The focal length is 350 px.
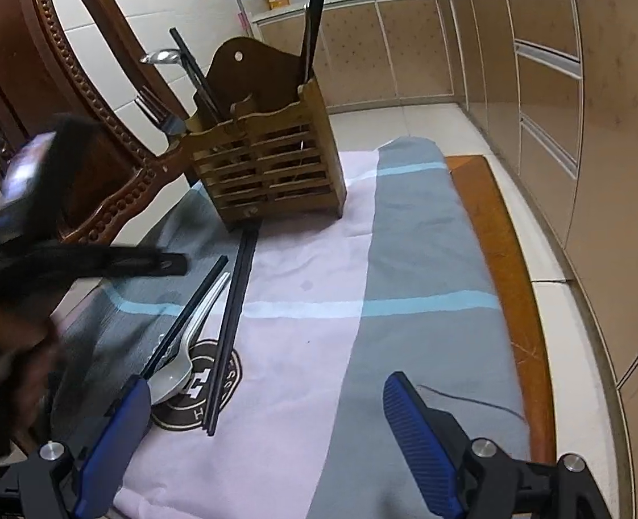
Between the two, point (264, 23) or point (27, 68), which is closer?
point (27, 68)

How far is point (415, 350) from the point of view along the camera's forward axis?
206 mm

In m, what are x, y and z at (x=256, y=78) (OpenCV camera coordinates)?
(-0.060, -0.194, 0.336)

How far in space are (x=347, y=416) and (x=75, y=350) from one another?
25.3cm

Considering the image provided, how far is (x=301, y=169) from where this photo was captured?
0.34 metres

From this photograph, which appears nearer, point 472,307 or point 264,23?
point 472,307

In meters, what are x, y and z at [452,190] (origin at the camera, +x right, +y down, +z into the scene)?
(0.137, -0.070, 0.335)

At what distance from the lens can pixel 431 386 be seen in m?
0.18

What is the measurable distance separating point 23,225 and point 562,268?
103.7cm

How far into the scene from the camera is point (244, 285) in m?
0.31

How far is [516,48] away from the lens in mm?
790

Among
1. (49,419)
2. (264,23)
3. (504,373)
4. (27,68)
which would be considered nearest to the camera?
(504,373)

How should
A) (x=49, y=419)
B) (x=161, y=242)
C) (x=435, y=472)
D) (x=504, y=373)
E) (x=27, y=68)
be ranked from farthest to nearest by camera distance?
1. (x=161, y=242)
2. (x=27, y=68)
3. (x=49, y=419)
4. (x=504, y=373)
5. (x=435, y=472)

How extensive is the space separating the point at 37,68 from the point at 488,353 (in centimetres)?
49.7

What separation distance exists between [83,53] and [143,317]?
887mm

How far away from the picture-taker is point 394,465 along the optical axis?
0.497 ft

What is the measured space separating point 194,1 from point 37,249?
1.68 meters

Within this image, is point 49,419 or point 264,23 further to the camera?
point 264,23

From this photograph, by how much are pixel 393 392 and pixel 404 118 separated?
204.8 centimetres

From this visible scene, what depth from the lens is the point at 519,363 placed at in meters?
0.19

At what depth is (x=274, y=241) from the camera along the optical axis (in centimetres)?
35.9

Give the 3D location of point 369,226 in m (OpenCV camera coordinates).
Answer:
(0.048, -0.031, 0.329)

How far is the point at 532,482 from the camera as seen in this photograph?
6.5 centimetres
